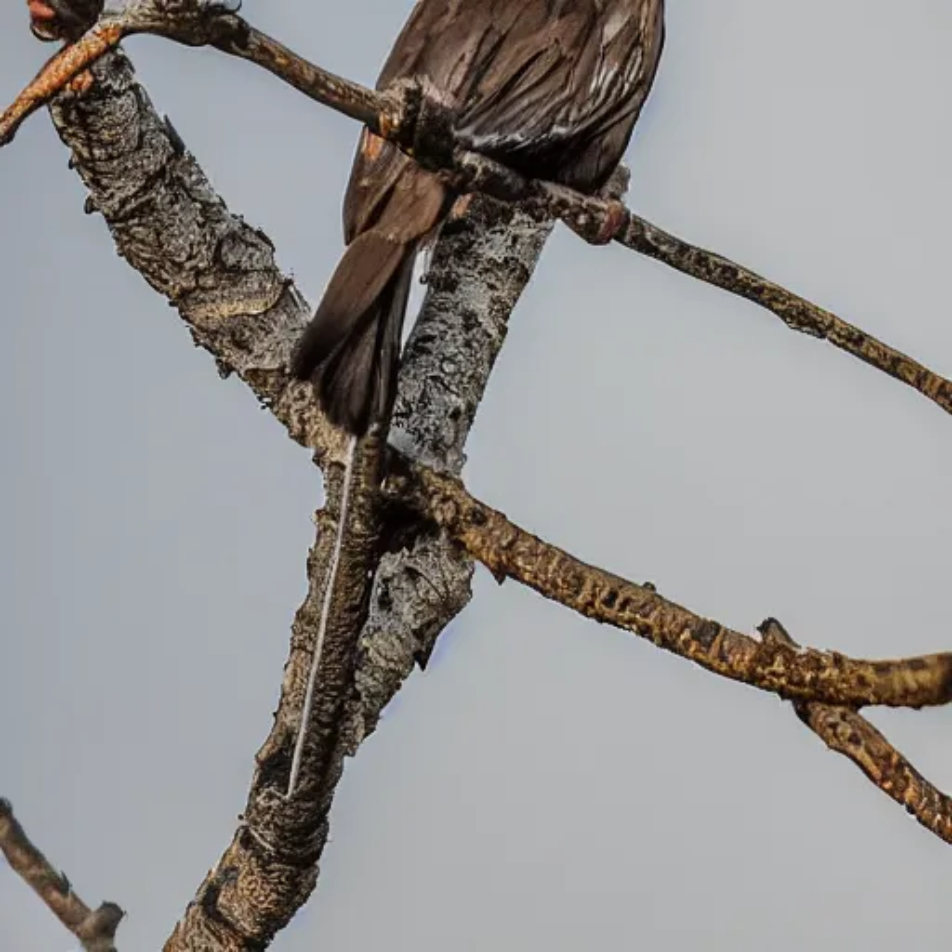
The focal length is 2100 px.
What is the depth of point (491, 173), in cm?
104.5
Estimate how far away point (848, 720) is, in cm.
93.5
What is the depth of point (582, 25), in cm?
119.3
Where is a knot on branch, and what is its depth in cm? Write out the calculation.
Pixel: (421, 121)
Endpoints: (396, 80), (447, 168)
Size in the image = sqrt((447 - 396)^2 + (168 - 80)^2) = 102 px
Real size ≈ 4.5 cm
Depth = focal length * real size / size in the image = 2100 * 4.5 / 102 = 92.6 cm
